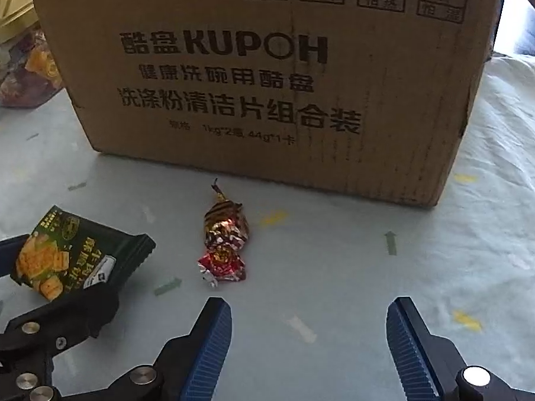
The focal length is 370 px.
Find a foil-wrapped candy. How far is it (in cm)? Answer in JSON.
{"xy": [226, 225], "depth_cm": 17.1}
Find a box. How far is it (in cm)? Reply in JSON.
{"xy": [295, 38], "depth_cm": 13.2}
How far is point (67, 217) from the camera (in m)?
0.15
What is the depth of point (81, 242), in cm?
14.5
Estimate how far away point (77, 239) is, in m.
0.15
